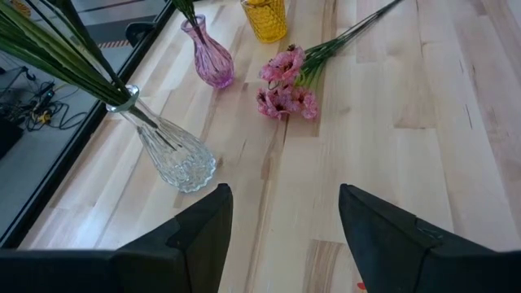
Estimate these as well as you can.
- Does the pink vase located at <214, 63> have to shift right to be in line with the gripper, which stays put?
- Yes.
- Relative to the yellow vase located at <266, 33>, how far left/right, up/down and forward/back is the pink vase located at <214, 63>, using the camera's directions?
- Left by 0.081 m / down by 0.073 m / back by 0.061 m.
